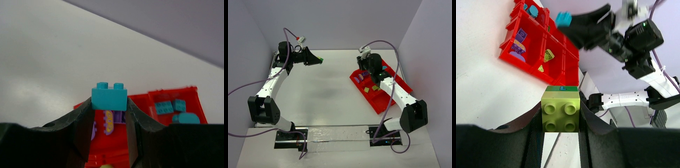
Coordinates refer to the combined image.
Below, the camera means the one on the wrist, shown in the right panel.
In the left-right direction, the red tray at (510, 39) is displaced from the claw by 16.9 cm left.
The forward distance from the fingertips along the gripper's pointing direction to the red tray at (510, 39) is 27.9 cm.
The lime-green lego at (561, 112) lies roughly 4.2 cm from the fingertips.
